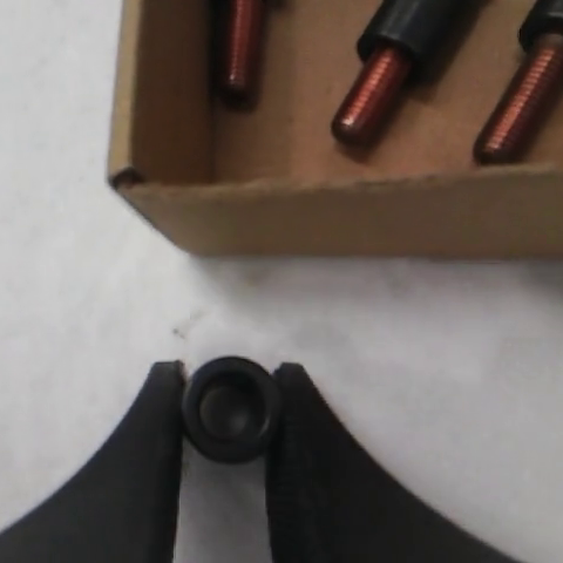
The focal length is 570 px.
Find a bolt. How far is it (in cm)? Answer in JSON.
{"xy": [531, 94], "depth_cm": 11.6}
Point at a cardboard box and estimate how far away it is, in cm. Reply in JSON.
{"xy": [380, 210], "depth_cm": 9.4}
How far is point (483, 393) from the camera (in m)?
0.114
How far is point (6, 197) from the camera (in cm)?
14.5
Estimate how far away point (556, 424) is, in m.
0.111
